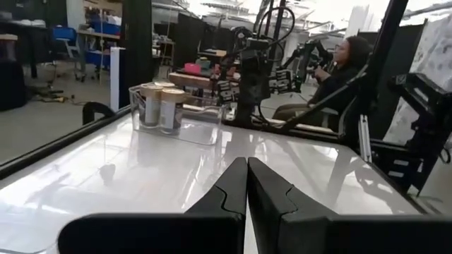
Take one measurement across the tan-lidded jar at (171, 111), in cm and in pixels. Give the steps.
True size ~ 5.8 cm
Edges: (160, 110), (182, 112)
Size in the image = sqrt((182 - 160)**2 + (112 - 110)**2) = 22 px
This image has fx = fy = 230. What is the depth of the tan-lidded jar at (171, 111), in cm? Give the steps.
Distance from the camera = focal length * true size / size in the image = 230 * 5.8 / 22 = 60.6 cm
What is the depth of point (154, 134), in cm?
61.1
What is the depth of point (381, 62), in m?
0.677
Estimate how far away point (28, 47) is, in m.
3.667
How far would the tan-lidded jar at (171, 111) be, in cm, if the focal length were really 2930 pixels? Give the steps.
Distance from the camera = focal length * true size / size in the image = 2930 * 5.8 / 22 = 772.5 cm
